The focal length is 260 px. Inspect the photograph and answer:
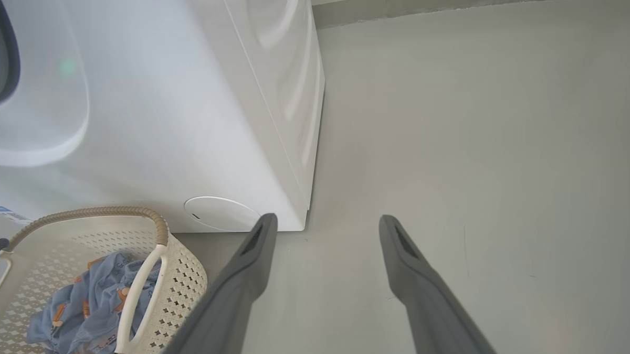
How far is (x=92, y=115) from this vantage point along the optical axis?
222 millimetres

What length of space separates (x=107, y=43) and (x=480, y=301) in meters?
0.437

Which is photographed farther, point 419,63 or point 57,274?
point 419,63

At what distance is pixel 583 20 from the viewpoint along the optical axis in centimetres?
56.5

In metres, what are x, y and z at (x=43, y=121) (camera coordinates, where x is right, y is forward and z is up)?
(-0.287, 0.260, 0.058)

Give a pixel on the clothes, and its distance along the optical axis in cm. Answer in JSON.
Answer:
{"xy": [74, 311], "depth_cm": 31.5}

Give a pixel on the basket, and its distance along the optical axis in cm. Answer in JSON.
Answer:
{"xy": [183, 274], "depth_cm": 32.1}

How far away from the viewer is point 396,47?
2.130 feet

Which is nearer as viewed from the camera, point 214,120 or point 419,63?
point 214,120

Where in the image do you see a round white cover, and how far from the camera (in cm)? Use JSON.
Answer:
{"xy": [218, 214], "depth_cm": 36.3}

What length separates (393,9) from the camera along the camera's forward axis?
2.300 feet

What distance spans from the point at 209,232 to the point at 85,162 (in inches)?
7.53

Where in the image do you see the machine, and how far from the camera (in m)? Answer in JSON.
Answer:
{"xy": [168, 122], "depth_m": 0.225}

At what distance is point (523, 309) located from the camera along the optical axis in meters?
0.282

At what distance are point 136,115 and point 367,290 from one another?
0.323 metres

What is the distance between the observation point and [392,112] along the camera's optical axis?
20.38 inches

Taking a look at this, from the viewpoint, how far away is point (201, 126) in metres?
0.227

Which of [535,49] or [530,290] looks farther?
[535,49]

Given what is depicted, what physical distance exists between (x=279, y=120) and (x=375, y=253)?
8.87 inches

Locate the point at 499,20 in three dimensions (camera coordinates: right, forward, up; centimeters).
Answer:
(47.2, 62.6, 40.2)

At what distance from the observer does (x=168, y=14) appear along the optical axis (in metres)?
0.154
